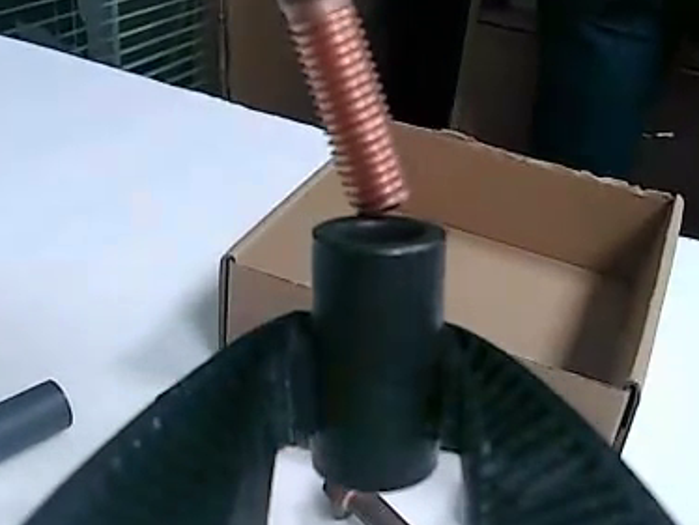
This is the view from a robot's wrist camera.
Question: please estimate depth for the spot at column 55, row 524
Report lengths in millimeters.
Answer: 91 mm

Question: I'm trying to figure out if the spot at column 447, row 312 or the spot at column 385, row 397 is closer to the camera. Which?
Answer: the spot at column 385, row 397

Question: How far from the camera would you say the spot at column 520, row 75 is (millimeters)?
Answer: 1309 mm

